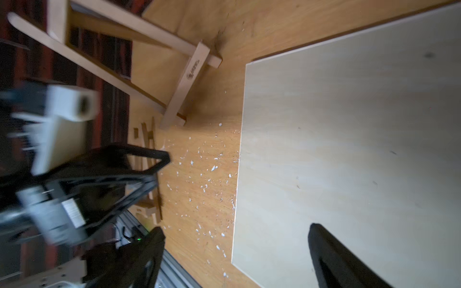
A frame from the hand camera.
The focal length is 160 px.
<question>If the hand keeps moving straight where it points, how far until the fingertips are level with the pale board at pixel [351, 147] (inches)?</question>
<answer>3.4</answer>
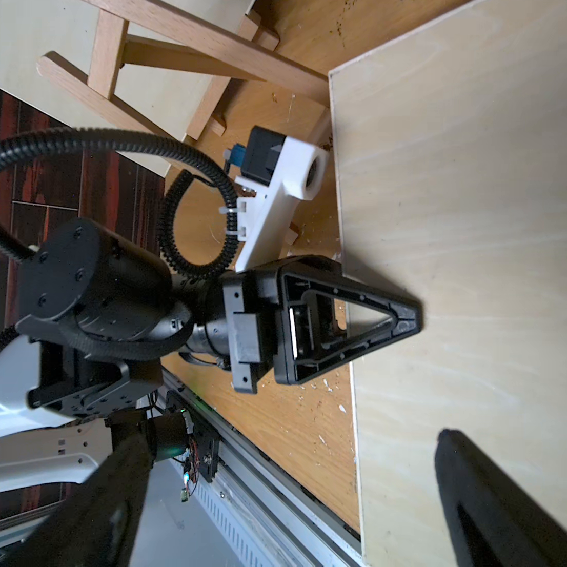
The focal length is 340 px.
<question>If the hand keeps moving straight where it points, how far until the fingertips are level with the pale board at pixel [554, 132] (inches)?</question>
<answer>3.9</answer>
